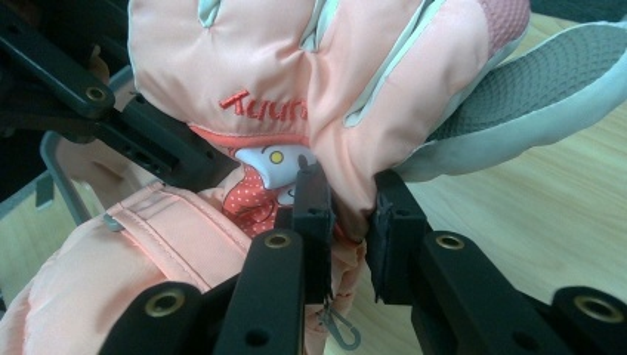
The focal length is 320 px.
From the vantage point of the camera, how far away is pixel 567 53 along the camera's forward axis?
79 millimetres

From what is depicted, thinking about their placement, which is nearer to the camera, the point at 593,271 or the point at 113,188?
the point at 593,271

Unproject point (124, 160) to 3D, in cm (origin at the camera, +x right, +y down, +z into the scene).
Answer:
(-22.1, -1.9, 37.6)

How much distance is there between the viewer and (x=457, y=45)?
72 mm

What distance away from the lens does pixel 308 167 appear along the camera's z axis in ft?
0.322

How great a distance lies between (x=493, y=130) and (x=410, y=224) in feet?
0.114

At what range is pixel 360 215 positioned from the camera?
0.303 feet

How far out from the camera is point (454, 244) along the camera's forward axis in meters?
0.068

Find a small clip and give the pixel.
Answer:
[336,327]

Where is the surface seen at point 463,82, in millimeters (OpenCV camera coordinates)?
(36, -23, 76)

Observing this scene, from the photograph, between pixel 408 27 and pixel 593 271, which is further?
pixel 593 271

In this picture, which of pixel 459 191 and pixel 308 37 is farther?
pixel 459 191

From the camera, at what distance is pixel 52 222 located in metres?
0.369

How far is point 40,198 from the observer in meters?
0.394

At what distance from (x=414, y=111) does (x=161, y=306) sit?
0.068 meters

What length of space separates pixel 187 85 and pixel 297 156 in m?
0.037

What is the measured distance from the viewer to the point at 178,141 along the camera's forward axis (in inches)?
4.21

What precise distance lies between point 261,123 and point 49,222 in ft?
1.339

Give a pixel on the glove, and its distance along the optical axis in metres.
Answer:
[348,200], 0.093 metres
